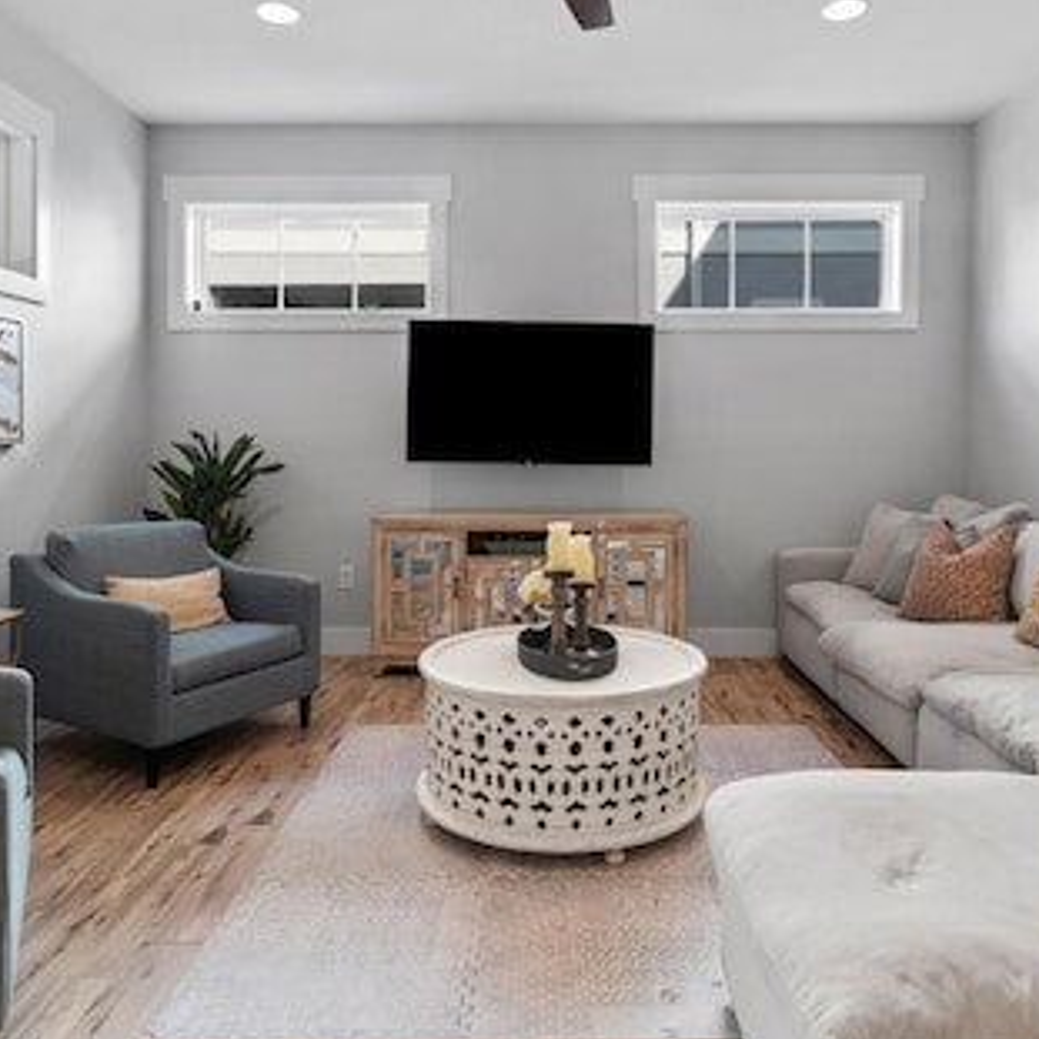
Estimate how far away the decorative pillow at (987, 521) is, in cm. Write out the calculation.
Edge pixels: (955, 537), (1029, 508)
Physical size ≈ 33.1 cm
Size in pixels = √((1029 - 955)² + (537 - 508)²) = 79 px
Focal length ≈ 890 px
Depth = focal length · physical size / size in pixels = 890 · 33.1 / 79 = 372.9 cm
